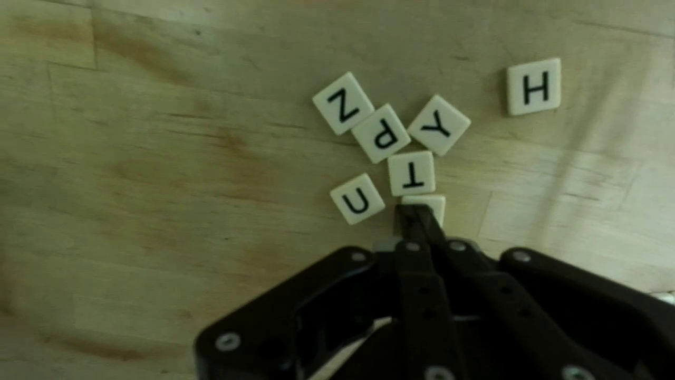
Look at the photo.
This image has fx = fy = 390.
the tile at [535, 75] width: 19 millimetres.
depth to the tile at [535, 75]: 146 millimetres.
